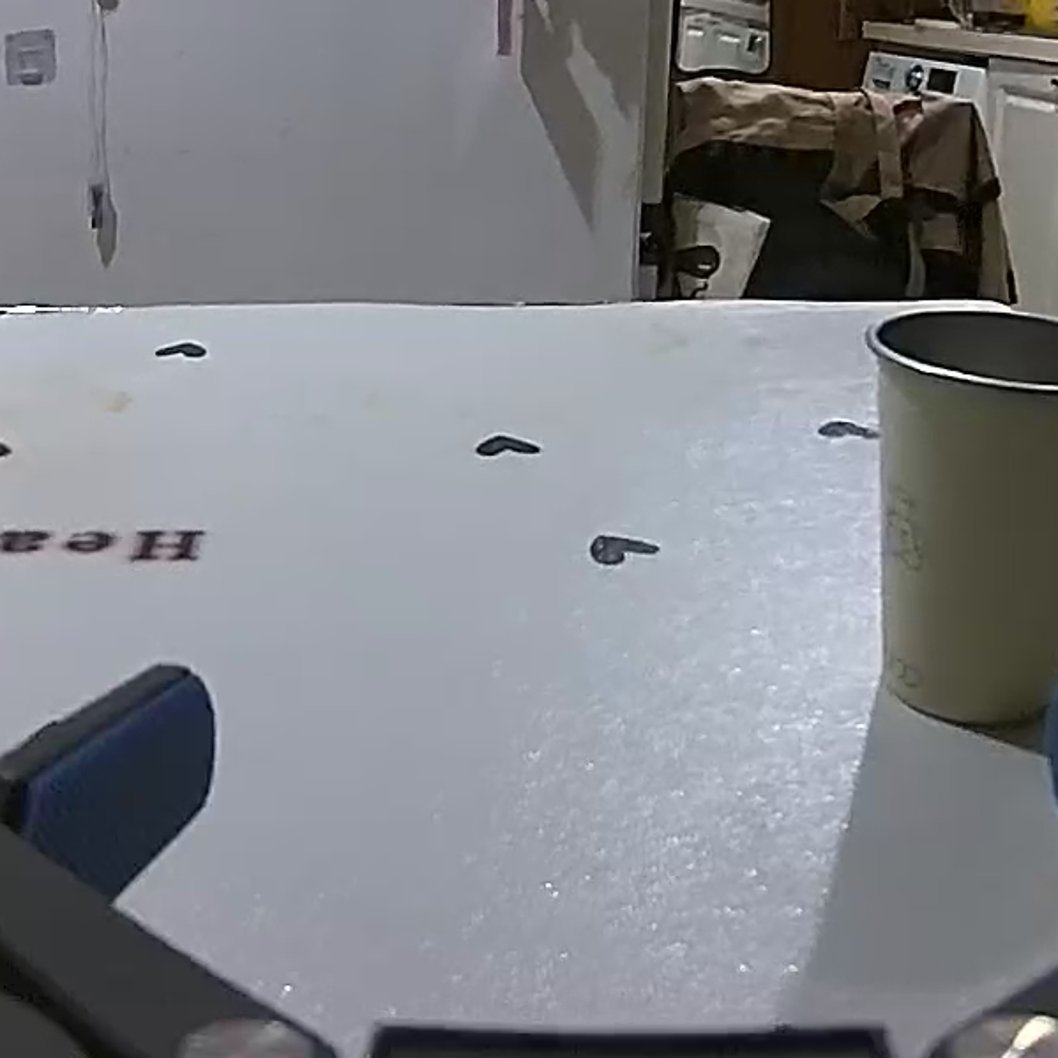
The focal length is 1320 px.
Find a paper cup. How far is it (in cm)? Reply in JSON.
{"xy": [1012, 421], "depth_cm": 32.1}
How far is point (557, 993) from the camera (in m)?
0.246
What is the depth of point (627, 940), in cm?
26.4
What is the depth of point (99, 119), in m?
1.282
